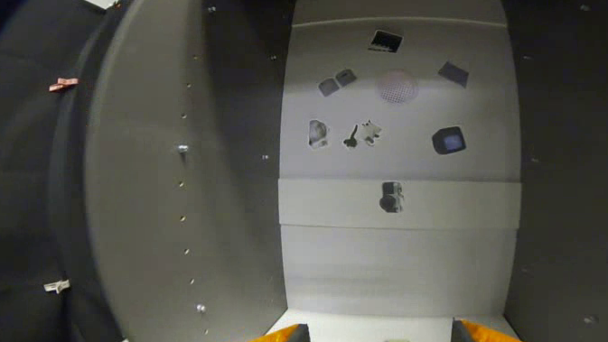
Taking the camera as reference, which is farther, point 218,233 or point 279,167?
point 279,167

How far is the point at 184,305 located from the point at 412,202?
0.990 ft

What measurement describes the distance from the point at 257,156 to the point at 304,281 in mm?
214

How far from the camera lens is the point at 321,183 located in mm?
406

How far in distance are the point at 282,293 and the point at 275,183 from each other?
186 millimetres

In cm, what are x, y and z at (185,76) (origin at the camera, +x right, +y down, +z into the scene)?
(-11.5, -10.1, 24.9)

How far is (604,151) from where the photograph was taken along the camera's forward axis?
0.457ft

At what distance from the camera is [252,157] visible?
0.37 meters

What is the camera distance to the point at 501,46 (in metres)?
0.34

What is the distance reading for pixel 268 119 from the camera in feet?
1.33

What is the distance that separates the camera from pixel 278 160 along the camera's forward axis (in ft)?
1.41

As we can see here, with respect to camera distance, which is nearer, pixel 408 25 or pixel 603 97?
pixel 603 97

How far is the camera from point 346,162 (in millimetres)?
399

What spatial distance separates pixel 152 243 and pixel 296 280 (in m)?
0.26

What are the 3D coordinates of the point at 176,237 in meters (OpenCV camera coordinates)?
(-0.115, 0.061, 0.237)

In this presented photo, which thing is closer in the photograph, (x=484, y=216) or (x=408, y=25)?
(x=484, y=216)

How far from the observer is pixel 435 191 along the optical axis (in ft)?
1.16
